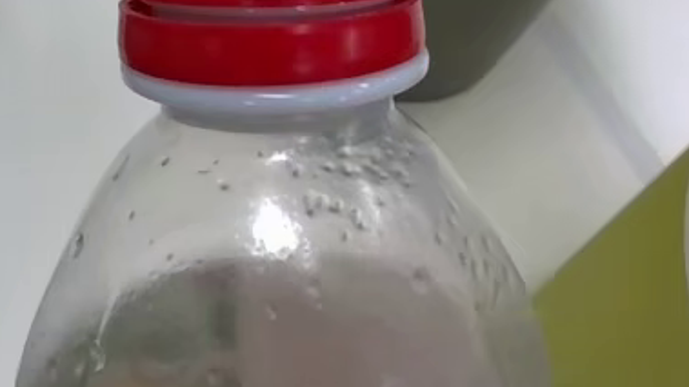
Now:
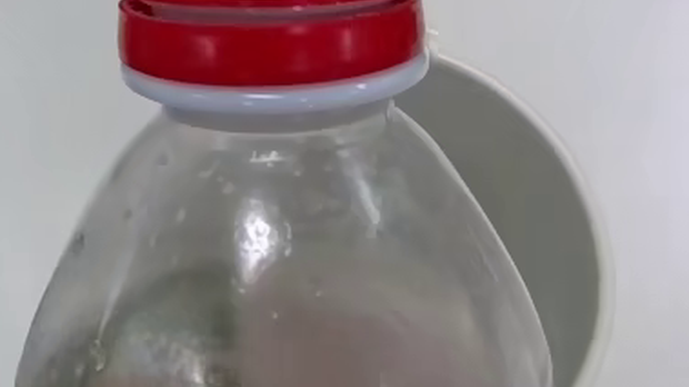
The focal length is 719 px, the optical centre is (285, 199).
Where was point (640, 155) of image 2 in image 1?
out of view
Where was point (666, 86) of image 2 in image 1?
out of view
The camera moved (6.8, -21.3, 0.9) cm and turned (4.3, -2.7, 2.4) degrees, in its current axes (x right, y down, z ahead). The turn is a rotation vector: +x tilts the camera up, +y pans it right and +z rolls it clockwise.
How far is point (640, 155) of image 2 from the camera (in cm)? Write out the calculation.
In image 1: out of view, so can't triangulate
Depth ≈ 54.7 cm
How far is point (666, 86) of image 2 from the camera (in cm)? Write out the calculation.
In image 1: out of view, so can't triangulate
Depth ≈ 57.0 cm
